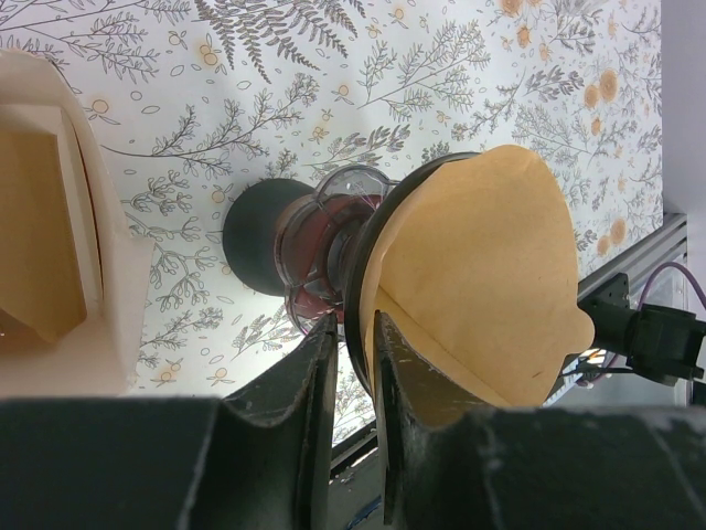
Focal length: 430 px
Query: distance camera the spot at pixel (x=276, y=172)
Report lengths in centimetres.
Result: 33
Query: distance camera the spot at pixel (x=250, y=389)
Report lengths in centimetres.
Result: 8
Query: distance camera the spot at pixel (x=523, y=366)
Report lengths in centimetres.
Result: 17
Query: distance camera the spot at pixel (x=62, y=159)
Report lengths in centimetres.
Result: 26
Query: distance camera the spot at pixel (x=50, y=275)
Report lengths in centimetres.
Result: 23
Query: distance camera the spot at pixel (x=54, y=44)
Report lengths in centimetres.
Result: 25
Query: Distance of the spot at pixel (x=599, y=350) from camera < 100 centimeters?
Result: Yep.
